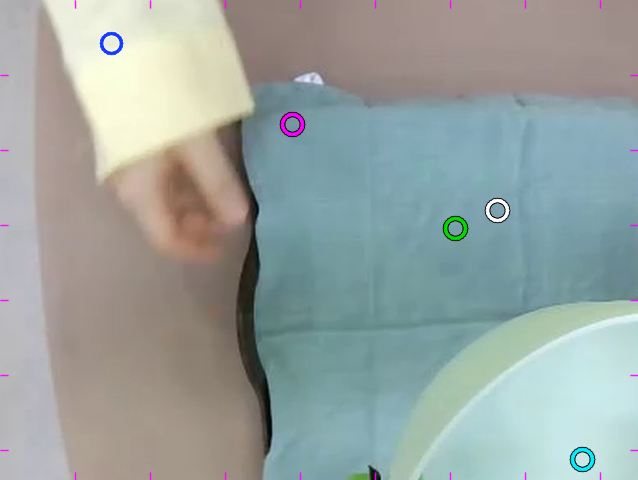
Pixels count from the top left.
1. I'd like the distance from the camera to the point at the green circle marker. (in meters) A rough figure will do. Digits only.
0.43
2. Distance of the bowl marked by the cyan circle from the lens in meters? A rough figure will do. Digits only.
0.16
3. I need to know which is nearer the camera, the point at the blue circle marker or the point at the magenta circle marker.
point at the blue circle marker
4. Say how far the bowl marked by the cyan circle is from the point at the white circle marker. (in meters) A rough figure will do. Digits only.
0.29
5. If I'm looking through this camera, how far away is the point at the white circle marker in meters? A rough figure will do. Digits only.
0.43
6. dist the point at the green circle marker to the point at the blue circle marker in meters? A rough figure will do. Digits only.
0.27
